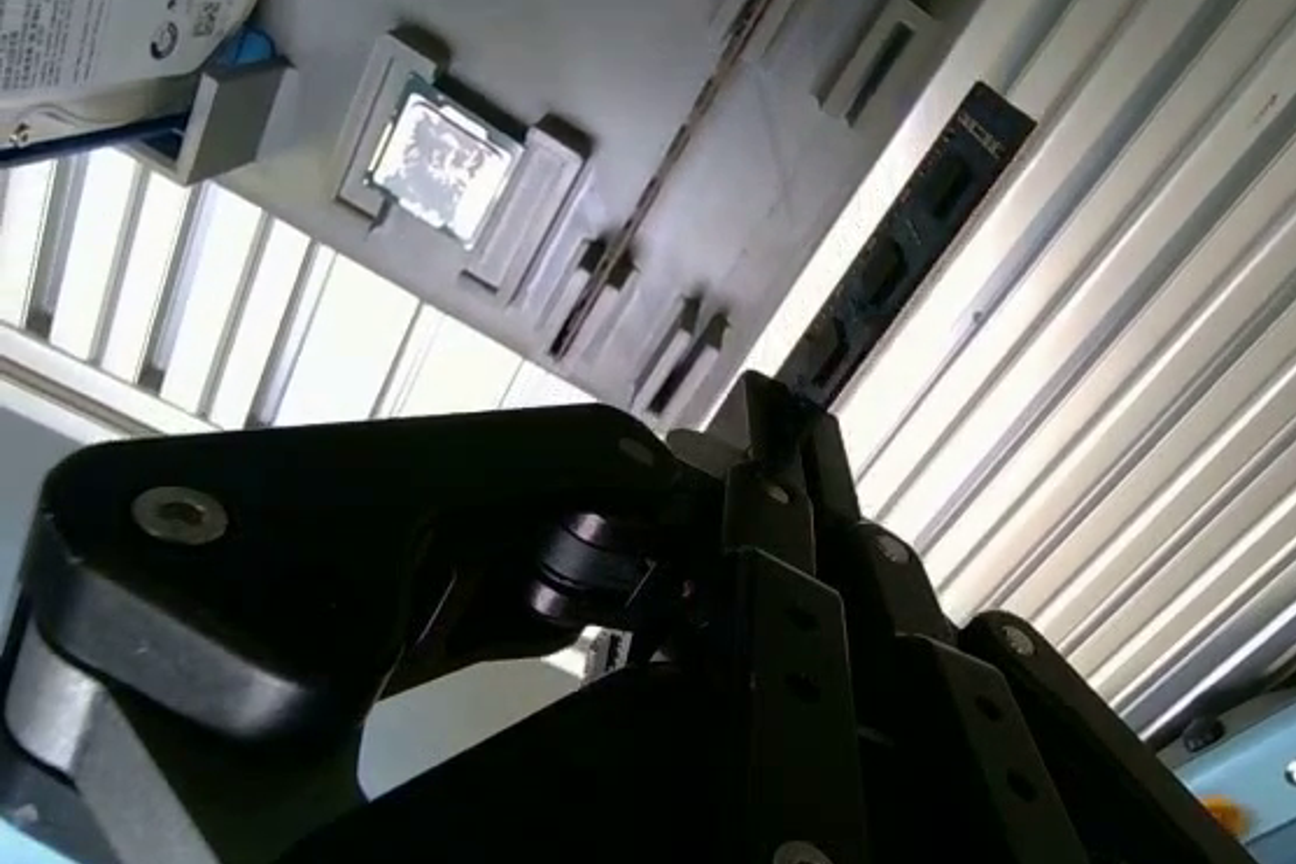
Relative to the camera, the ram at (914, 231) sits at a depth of 5.4 inches.
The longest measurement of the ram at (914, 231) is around 2.1 inches.
